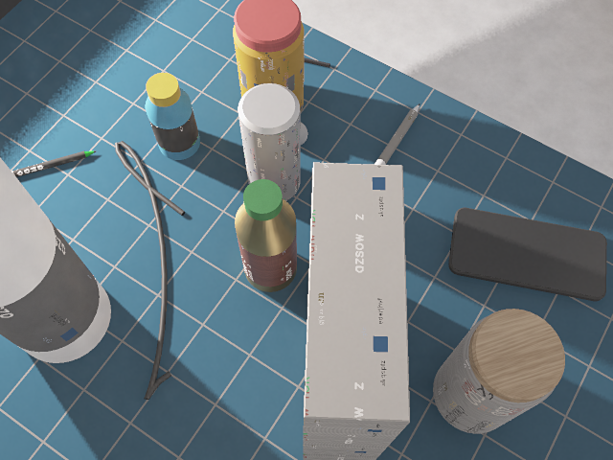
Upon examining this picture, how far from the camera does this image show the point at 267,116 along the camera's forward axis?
0.56 meters

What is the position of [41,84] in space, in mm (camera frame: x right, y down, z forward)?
(-294, -161, 738)

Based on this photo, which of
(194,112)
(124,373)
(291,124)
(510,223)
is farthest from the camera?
(194,112)

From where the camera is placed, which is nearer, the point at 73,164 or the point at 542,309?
the point at 542,309

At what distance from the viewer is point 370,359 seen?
0.39 meters

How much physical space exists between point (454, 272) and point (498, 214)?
7.8 cm

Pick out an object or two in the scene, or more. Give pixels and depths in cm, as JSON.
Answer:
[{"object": "bottle", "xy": [171, 117], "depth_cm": 63.3}, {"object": "box", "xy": [355, 313], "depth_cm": 40.2}]

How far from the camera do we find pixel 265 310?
629 mm

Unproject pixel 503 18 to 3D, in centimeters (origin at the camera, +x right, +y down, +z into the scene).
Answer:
(55.7, -59.8, 188.1)

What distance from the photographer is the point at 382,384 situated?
1.260 ft

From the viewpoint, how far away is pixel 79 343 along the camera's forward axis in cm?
58.5

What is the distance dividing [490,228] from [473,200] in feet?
0.12

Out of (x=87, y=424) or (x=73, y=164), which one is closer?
(x=87, y=424)

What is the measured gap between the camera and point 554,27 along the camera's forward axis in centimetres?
186.9

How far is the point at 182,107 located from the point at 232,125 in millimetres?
90

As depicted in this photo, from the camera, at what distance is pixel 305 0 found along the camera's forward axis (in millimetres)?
1905

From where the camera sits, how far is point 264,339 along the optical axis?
0.62 meters

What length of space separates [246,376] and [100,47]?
418 mm
